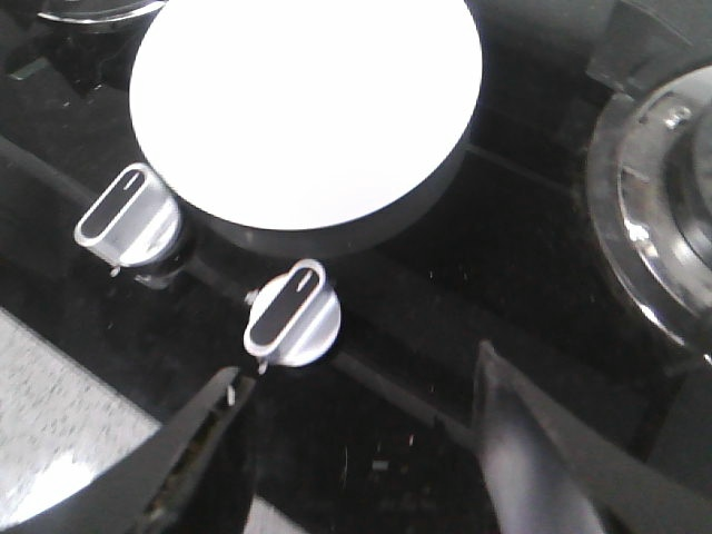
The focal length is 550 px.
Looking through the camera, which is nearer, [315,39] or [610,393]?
[610,393]

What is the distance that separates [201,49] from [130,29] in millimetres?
61

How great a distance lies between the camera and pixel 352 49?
1.030 feet

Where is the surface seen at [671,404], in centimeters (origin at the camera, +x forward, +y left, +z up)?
(23.5, -13.6, -6.4)

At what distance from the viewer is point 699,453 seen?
228 mm

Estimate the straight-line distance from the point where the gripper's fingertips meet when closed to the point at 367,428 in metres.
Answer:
0.14

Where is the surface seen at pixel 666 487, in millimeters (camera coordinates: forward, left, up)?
(68, -39, -29)

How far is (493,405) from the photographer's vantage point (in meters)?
0.10

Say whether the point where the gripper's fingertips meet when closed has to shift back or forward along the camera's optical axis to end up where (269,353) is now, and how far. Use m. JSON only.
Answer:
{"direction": "forward", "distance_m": 0.107}

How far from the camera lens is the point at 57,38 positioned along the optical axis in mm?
346

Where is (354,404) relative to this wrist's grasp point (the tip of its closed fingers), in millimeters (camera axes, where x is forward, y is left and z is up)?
(132, 2, -36)

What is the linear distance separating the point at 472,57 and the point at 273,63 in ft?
0.37

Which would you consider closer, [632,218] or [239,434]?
[239,434]

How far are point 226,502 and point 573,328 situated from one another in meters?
0.20

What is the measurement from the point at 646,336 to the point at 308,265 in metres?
0.15

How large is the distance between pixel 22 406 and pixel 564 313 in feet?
0.87

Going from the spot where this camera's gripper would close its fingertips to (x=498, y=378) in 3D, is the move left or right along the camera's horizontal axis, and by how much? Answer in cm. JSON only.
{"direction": "right", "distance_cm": 2.4}

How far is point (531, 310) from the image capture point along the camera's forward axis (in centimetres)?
25.5

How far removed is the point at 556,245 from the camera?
0.27m

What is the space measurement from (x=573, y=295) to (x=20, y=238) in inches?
11.30

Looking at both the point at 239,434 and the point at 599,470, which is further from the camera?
the point at 239,434

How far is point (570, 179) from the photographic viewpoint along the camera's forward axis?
276 millimetres

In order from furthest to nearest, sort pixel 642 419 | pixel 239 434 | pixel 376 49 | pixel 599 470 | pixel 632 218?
pixel 376 49 → pixel 632 218 → pixel 642 419 → pixel 239 434 → pixel 599 470

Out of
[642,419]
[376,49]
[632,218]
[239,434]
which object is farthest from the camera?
[376,49]

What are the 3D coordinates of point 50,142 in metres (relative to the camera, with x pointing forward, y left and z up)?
(0.319, 0.174, 0.064)

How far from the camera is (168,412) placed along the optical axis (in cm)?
25.9

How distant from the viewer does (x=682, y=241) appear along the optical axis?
0.25 meters
